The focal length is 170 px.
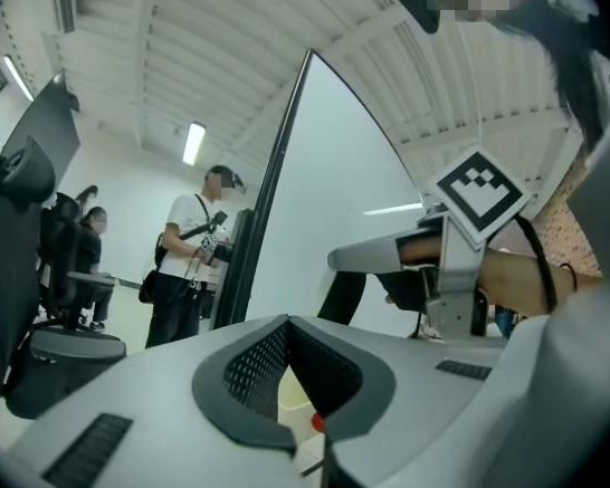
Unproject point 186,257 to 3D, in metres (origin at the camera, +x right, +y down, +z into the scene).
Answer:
(-0.739, 0.093, 0.911)

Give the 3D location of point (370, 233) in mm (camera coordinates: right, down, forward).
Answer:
(176, -26, 440)

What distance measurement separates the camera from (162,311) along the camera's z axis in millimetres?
803

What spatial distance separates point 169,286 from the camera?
849mm

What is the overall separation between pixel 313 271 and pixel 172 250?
0.983 meters

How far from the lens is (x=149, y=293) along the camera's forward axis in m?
0.809

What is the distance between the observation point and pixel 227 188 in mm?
1150

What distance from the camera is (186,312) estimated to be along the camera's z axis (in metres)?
0.933

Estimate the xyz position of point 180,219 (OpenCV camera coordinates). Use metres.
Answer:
(-0.777, -0.146, 0.890)

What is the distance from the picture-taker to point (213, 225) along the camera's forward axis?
1038 mm

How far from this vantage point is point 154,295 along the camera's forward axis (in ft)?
2.654

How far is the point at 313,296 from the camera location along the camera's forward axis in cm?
28.3

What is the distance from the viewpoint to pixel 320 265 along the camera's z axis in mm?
297
